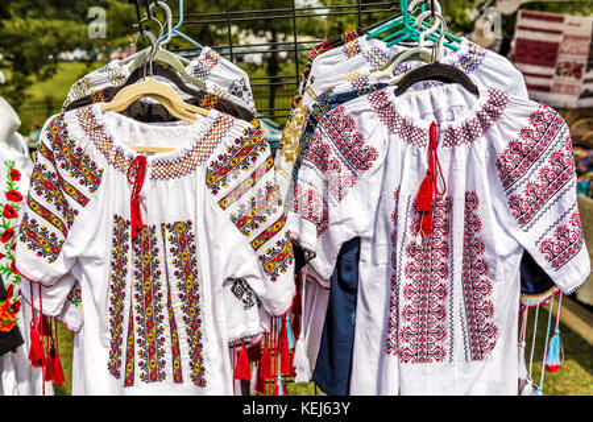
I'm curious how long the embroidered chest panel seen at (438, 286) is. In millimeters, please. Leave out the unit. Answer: 395
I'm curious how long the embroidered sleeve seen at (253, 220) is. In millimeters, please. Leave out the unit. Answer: 432
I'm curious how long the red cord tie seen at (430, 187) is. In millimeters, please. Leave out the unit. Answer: 267
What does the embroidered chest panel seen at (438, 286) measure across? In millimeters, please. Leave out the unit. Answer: 248
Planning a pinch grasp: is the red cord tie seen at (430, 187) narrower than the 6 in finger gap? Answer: yes
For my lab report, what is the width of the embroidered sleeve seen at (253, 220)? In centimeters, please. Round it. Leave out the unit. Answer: 16
